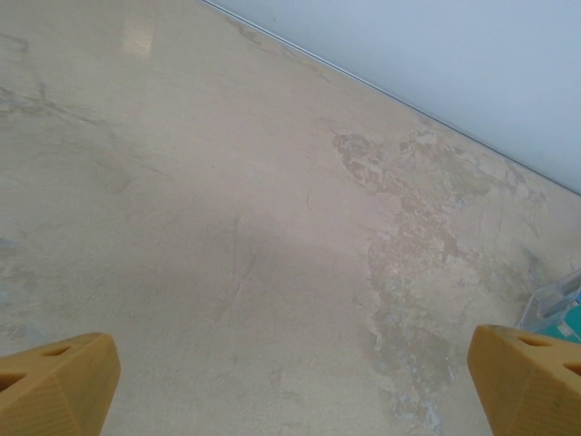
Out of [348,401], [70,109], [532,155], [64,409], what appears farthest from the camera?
[532,155]

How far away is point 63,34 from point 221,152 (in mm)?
171

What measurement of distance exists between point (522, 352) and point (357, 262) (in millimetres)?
232

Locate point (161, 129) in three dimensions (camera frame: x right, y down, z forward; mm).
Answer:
(-104, -71, 292)

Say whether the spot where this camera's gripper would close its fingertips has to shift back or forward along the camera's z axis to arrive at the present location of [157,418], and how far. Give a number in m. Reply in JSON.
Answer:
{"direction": "forward", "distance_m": 0.090}

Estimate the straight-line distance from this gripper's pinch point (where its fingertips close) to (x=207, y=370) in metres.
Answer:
0.14

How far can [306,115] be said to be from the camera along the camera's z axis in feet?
1.28

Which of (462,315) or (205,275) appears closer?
(205,275)

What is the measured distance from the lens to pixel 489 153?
547 millimetres

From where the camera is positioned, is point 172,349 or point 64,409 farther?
point 172,349

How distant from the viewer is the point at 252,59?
40.6 cm

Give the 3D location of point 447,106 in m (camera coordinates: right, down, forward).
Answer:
(0.273, -0.185, 0.599)

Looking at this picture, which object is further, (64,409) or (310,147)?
(310,147)

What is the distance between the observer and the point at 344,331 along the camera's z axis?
0.26m

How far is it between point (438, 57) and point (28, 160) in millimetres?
556

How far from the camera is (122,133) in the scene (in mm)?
272

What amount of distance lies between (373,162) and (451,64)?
28.6 cm

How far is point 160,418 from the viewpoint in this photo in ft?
0.60

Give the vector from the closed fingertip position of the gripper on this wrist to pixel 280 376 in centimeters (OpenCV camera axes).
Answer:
(-0.5, 6.7, 12.9)

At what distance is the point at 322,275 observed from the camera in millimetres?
280

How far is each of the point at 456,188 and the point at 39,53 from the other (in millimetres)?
453

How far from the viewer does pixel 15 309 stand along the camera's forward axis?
0.18 meters

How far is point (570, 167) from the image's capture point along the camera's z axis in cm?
67.3

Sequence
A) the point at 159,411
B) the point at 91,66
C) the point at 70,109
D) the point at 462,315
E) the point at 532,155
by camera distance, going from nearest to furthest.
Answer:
the point at 159,411 < the point at 70,109 < the point at 91,66 < the point at 462,315 < the point at 532,155

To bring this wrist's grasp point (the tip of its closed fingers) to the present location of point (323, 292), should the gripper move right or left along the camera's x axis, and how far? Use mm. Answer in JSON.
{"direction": "right", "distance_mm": 27}

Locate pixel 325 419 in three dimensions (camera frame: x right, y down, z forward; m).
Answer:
(0.024, 0.127, 0.220)

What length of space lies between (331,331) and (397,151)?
0.853 feet
